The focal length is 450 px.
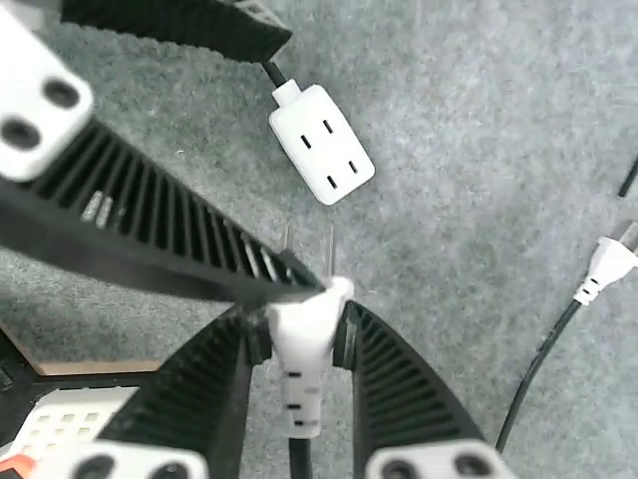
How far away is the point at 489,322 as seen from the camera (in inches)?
10.54

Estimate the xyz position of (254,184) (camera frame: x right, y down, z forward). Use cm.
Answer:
(-3.1, -2.6, 23.4)

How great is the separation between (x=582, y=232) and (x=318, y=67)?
18.0 centimetres

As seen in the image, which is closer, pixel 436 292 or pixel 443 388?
pixel 443 388

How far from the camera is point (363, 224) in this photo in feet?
0.801

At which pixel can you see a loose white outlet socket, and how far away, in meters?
(325,144), 0.217 meters

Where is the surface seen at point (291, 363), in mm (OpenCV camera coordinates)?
(-6, 35, 123)

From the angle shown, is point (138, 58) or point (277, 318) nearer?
point (277, 318)

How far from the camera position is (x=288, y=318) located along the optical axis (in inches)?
4.73

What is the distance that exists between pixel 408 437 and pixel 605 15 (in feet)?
0.907

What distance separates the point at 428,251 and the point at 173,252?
0.187 metres

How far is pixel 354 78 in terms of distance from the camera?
0.237m

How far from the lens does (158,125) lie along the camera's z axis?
8.51 inches

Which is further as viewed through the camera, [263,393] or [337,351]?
[263,393]

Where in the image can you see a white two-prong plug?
[302, 389]

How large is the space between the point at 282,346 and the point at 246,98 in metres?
0.145

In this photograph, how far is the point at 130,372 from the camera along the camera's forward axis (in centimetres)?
23.9

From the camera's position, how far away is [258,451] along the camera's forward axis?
10.32 inches

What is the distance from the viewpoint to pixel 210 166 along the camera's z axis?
227 millimetres
